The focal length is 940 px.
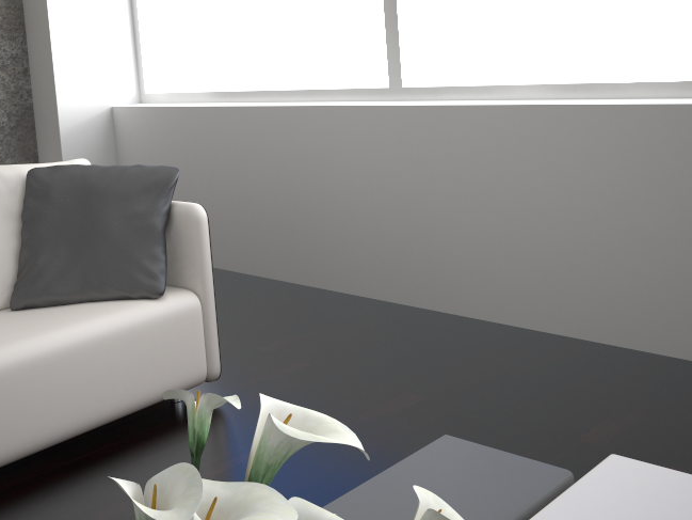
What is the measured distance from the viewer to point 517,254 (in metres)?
3.69

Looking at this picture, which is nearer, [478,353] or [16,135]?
[478,353]

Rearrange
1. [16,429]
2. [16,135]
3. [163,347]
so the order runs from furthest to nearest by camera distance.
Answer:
[16,135], [163,347], [16,429]

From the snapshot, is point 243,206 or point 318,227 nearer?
point 318,227

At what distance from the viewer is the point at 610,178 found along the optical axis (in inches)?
132

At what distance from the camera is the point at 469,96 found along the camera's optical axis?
3.92 m

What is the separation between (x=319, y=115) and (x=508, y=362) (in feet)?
4.94

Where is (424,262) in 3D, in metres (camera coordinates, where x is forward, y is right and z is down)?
(4.03, 0.33, 0.00)

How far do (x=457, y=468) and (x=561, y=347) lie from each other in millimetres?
1683

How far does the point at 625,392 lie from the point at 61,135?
3500 millimetres

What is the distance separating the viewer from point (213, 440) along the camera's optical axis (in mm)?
2909

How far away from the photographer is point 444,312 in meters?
4.02

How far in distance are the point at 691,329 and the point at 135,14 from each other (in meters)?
3.68

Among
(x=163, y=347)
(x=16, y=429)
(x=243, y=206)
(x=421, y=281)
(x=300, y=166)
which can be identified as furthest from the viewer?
(x=243, y=206)

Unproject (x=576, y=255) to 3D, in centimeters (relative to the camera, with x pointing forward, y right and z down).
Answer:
(351, 84, -2)

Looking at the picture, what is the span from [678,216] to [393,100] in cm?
147

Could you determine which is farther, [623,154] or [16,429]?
[623,154]

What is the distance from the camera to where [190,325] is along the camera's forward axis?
3098mm

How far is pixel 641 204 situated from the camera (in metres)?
3.28

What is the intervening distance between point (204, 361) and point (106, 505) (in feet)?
2.31

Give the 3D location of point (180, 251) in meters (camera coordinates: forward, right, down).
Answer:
(3.16, -0.55, -0.03)

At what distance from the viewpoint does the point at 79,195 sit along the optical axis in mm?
3138

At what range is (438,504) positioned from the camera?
1.05 m
